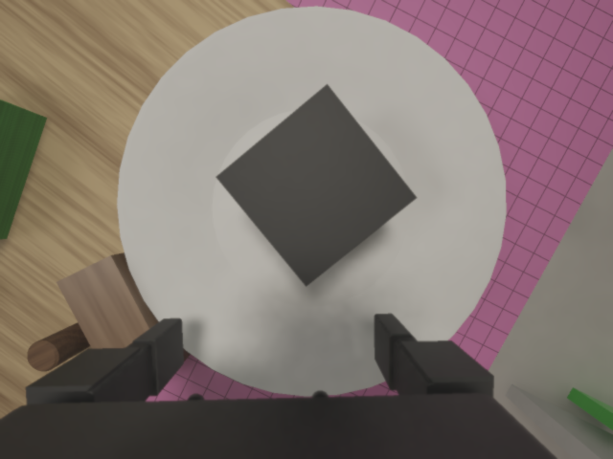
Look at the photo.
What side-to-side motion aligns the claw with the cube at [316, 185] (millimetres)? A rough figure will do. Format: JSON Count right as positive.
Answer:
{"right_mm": 18}
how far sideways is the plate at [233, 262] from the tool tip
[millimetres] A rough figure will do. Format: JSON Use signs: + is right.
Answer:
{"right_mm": -33}
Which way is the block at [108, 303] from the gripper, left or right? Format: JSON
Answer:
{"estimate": "left"}
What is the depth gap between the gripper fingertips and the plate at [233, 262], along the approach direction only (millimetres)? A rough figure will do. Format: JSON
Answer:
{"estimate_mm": 44}
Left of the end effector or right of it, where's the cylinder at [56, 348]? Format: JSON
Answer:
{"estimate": "left"}
